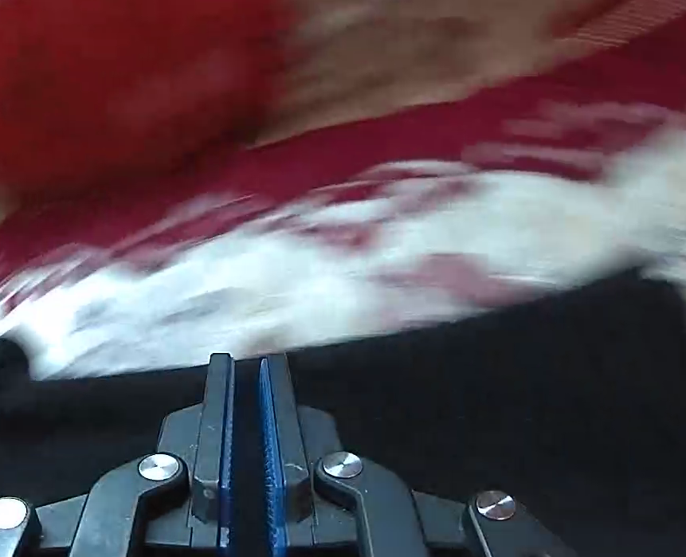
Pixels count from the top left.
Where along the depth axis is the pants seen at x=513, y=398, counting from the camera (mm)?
Around 143 millimeters.
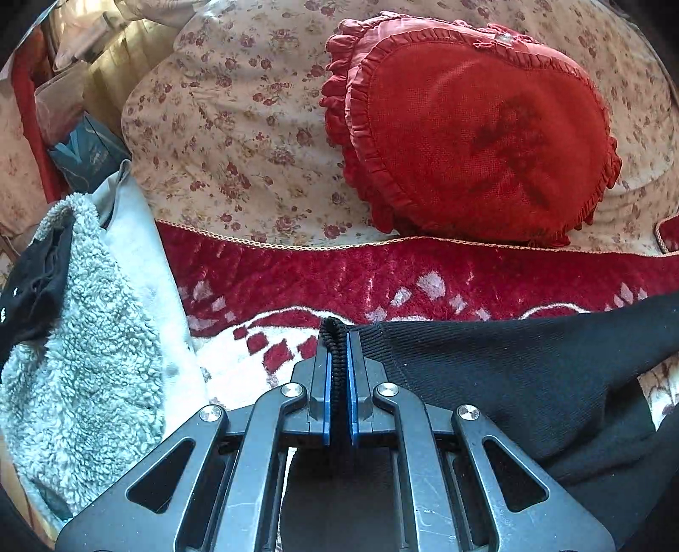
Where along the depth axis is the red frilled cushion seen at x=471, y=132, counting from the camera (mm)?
Around 203 millimeters.
